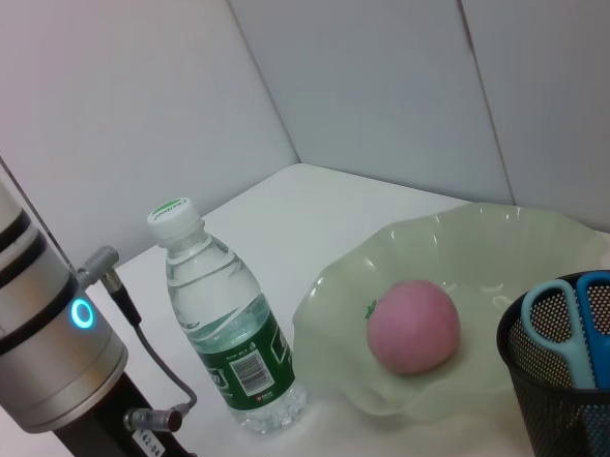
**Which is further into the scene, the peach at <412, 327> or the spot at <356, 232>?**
the spot at <356, 232>

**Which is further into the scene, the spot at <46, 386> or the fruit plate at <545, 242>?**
the fruit plate at <545, 242>

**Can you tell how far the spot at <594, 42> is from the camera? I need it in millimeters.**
434 mm

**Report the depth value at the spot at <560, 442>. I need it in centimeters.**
27.9 cm

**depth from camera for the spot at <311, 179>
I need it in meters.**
0.858 m

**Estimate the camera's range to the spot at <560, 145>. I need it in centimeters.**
50.7 cm

